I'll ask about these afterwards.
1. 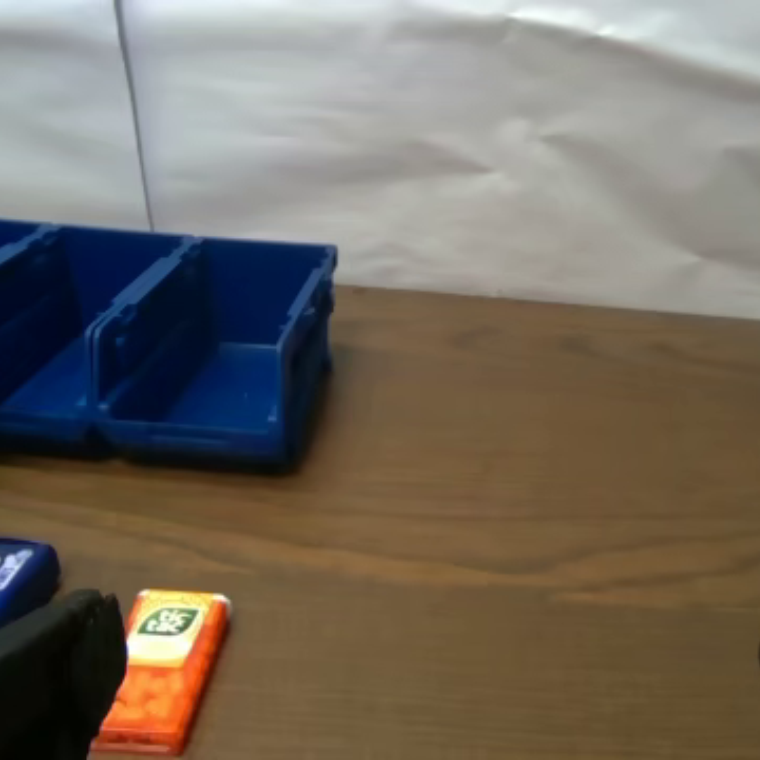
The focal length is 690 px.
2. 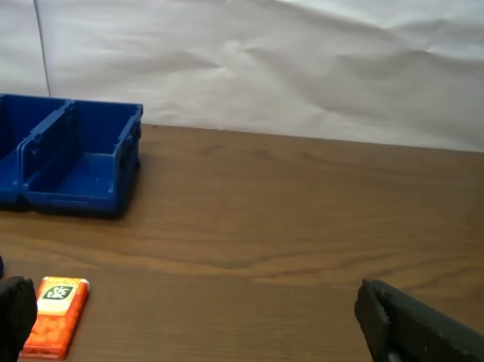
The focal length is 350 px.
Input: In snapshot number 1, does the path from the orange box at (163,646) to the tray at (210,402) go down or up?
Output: Up
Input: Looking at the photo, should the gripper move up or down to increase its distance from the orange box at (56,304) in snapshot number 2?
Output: Up
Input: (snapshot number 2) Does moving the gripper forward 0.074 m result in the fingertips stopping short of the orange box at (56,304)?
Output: Yes
